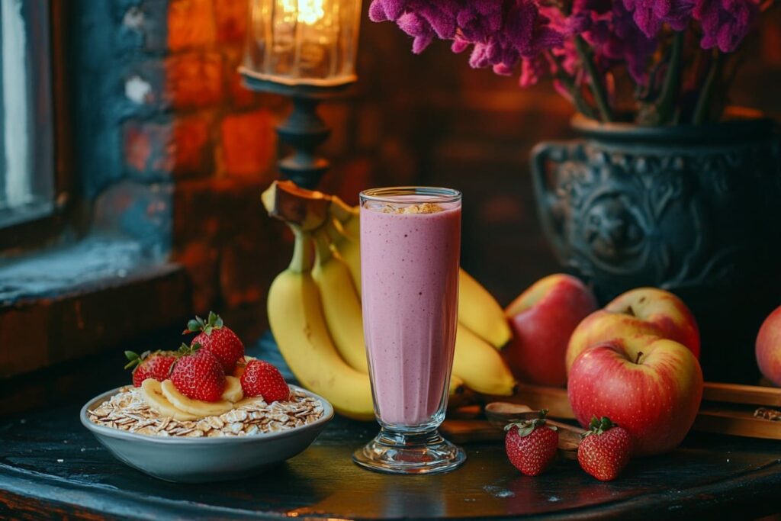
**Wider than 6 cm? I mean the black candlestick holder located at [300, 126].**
yes

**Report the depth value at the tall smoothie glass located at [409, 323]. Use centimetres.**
around 97.1 cm

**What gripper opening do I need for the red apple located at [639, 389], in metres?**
around 0.086 m

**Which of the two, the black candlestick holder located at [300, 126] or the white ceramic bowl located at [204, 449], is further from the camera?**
the black candlestick holder

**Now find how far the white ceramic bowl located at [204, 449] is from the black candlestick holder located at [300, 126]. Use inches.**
around 13.7 in

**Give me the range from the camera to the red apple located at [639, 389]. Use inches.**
around 38.2 in

